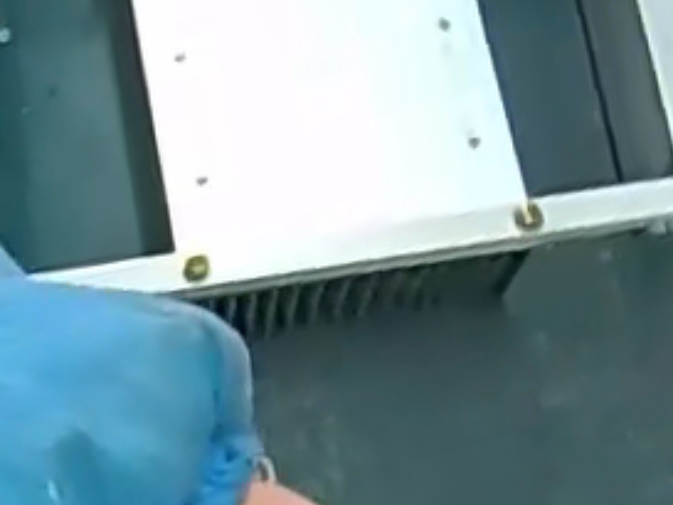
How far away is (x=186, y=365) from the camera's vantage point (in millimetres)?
268

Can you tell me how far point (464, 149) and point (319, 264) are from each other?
0.232 ft

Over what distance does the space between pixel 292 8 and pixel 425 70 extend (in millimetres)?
51

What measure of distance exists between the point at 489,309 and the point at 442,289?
0.02m

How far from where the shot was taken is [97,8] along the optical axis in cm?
57.3

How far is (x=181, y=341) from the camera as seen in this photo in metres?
0.27

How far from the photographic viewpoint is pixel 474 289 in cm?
53.3

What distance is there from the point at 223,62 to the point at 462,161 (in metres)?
0.09

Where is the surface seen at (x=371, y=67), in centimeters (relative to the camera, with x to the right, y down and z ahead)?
(1.2, -6.4, 50.9)

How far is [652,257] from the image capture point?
550mm

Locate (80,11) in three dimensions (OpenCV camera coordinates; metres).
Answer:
(-0.100, -0.094, 0.572)

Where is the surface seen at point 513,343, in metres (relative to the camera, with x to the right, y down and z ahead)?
(0.064, 0.033, 0.534)

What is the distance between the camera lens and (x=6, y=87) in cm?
57.2

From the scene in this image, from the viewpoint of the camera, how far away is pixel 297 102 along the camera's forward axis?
0.50 metres

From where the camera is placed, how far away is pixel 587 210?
490 mm

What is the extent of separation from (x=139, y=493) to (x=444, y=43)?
29.4 cm

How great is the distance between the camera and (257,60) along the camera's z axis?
50.6 centimetres
